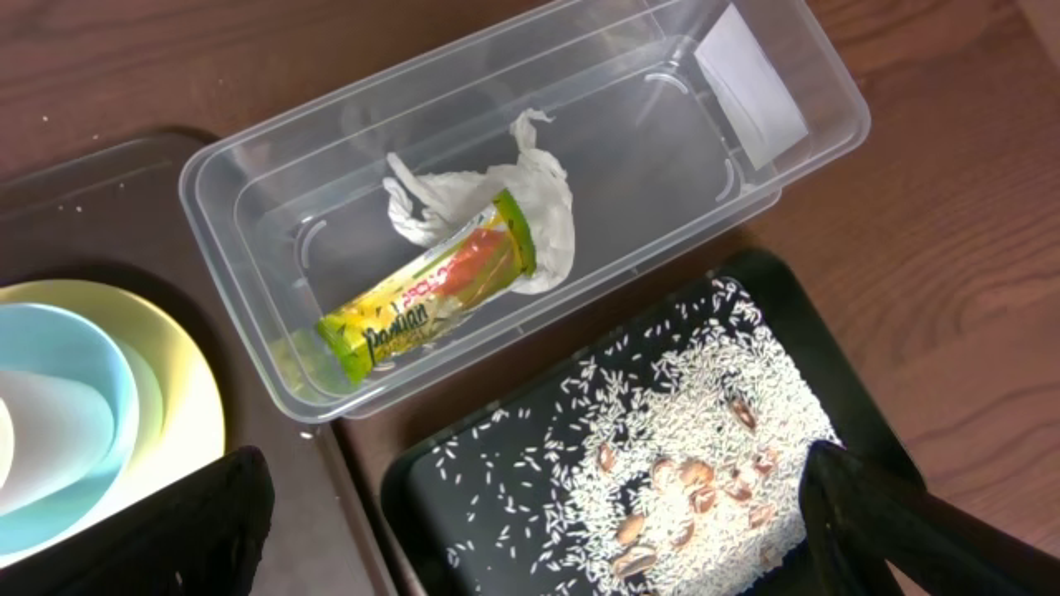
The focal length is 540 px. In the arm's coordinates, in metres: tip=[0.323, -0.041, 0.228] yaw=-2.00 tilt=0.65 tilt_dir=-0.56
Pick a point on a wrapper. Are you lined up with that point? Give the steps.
Wrapper: pixel (424, 298)
Going straight down, the gripper lands at: (490, 436)
Offset right in the image ≈ -0.040 m
Offset up in the image ≈ 0.077 m
Image right, in the arm's axes = (cos(yaw), sin(yaw)) = (cos(-2.00), sin(-2.00)) = (-0.416, -0.909)
Image up, in the arm's axes = (-sin(yaw), cos(yaw)) = (0.909, -0.416)
Move = offset right × image right + offset up × image up = -0.040 × (-0.416, -0.909) + 0.077 × (0.909, -0.416) = (0.087, 0.004) m
Target = tip + move = (0.323, -0.041) + (0.087, 0.004) = (0.410, -0.037) m
Length of the move = √(0.087² + 0.004²) = 0.087 m
Lined up (within 0.02 m)? 0.087 ≥ 0.02, so no
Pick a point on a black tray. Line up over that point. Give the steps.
Black tray: pixel (421, 505)
Going straight down, the gripper lands at: (490, 436)
Offset right in the image ≈ -0.040 m
Offset up in the image ≈ -0.039 m
Image right, in the arm's axes = (cos(yaw), sin(yaw)) = (cos(-2.00), sin(-2.00)) = (-0.416, -0.909)
Image up, in the arm's axes = (-sin(yaw), cos(yaw)) = (0.909, -0.416)
Move = offset right × image right + offset up × image up = -0.040 × (-0.416, -0.909) + (-0.039) × (0.909, -0.416) = (-0.019, 0.053) m
Target = tip + move = (0.323, -0.041) + (-0.019, 0.053) = (0.304, 0.012) m
Length of the move = √((-0.019)² + 0.053²) = 0.056 m
Lined up already (within 0.02 m)? 0.056 ≥ 0.02, so no
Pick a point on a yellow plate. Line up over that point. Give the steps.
Yellow plate: pixel (138, 323)
Going straight down, the gripper lands at: (490, 436)
Offset right in the image ≈ -0.198 m
Offset up in the image ≈ 0.061 m
Image right, in the arm's axes = (cos(yaw), sin(yaw)) = (cos(-2.00), sin(-2.00)) = (-0.416, -0.909)
Image up, in the arm's axes = (-sin(yaw), cos(yaw)) = (0.909, -0.416)
Move = offset right × image right + offset up × image up = -0.198 × (-0.416, -0.909) + 0.061 × (0.909, -0.416) = (0.138, 0.155) m
Target = tip + move = (0.323, -0.041) + (0.138, 0.155) = (0.461, 0.114) m
Length of the move = √(0.138² + 0.155²) = 0.208 m
Lined up already (within 0.02 m)? 0.208 ≥ 0.02, so no
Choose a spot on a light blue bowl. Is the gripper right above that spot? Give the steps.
Light blue bowl: pixel (53, 345)
Going straight down, the gripper lands at: (490, 436)
Offset right in the image ≈ -0.220 m
Offset up in the image ≈ 0.046 m
Image right, in the arm's axes = (cos(yaw), sin(yaw)) = (cos(-2.00), sin(-2.00)) = (-0.416, -0.909)
Image up, in the arm's axes = (-sin(yaw), cos(yaw)) = (0.909, -0.416)
Move = offset right × image right + offset up × image up = -0.220 × (-0.416, -0.909) + 0.046 × (0.909, -0.416) = (0.133, 0.181) m
Target = tip + move = (0.323, -0.041) + (0.133, 0.181) = (0.456, 0.140) m
Length of the move = √(0.133² + 0.181²) = 0.225 m
Lined up (within 0.02 m)? 0.225 ≥ 0.02, so no
